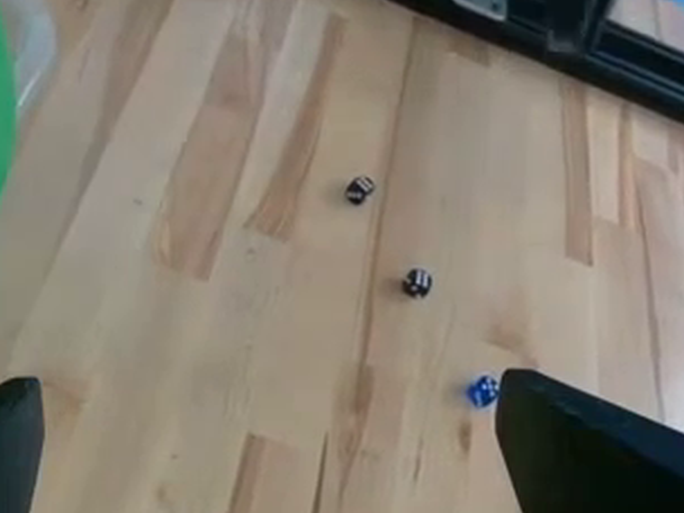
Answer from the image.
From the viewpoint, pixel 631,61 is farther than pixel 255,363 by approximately 30.1cm.
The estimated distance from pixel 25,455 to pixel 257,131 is 42.9cm.
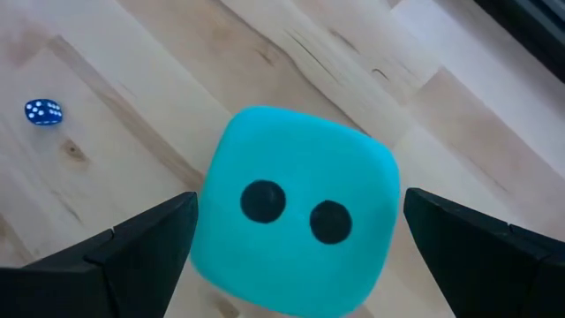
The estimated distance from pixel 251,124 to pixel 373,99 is 11.6cm.
